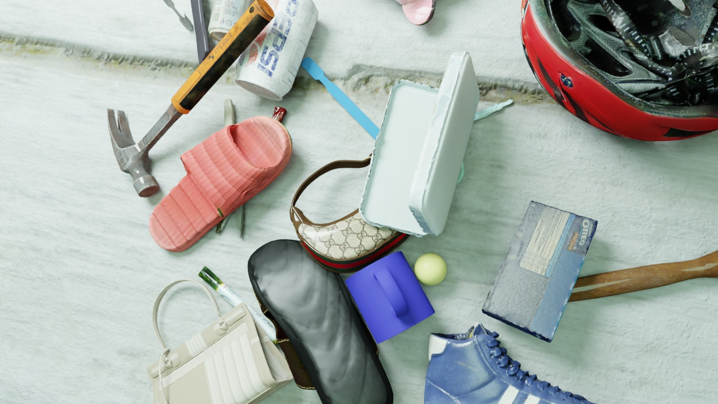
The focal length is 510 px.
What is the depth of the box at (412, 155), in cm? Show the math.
Opposite edges: (455, 52), (407, 233)
True size parallel to the image plane ≈ 22.2 cm
Size in the image = √((455 − 407)² + (233 − 52)²) = 187 px
Depth = focal length × true size / size in the image = 510 × 22.2 / 187 = 60.5 cm
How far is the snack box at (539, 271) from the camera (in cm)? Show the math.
Opposite edges: (564, 210), (515, 327)
True size parallel to the image plane ≈ 14.7 cm
Size in the image = √((564 − 515)² + (327 − 210)²) = 127 px
Depth = focal length × true size / size in the image = 510 × 14.7 / 127 = 59.0 cm
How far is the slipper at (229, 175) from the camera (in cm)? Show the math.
Opposite edges: (149, 231), (283, 126)
True size parallel to the image plane ≈ 22.7 cm
Size in the image = √((283 − 149)² + (231 − 126)²) = 170 px
Depth = focal length × true size / size in the image = 510 × 22.7 / 170 = 68.1 cm
